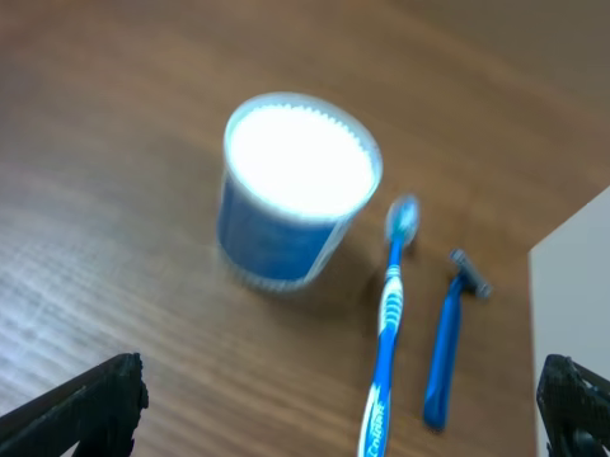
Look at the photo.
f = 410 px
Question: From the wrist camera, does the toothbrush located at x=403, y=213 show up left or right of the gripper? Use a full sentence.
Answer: Aligning the TCP with the toothbrush located at x=403, y=213 requires a shift to the right.

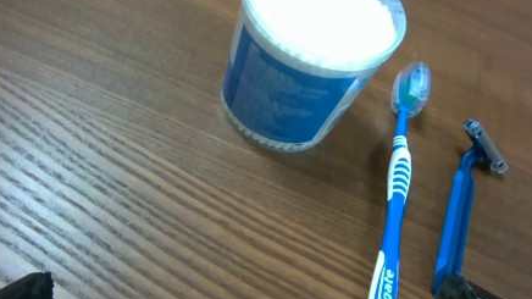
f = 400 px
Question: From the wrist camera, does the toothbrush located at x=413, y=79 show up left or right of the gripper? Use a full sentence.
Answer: Aligning the TCP with the toothbrush located at x=413, y=79 requires a shift to the right.

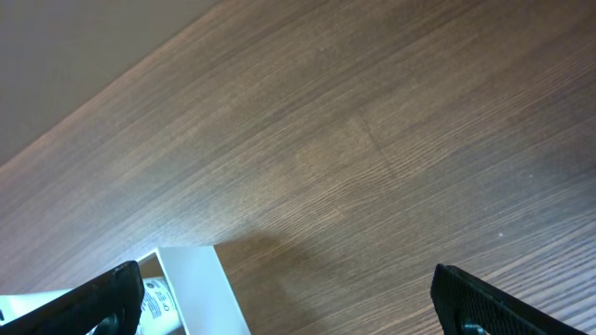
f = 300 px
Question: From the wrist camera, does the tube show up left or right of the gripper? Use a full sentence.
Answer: Aligning the TCP with the tube requires a shift to the left.

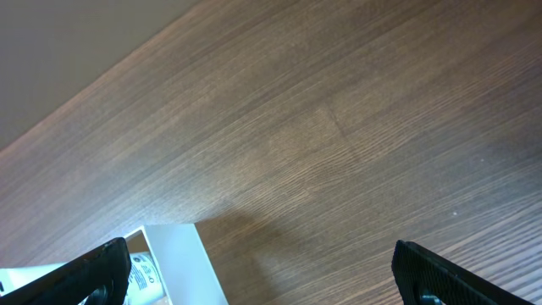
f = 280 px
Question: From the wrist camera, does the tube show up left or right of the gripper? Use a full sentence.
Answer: Aligning the TCP with the tube requires a shift to the left.

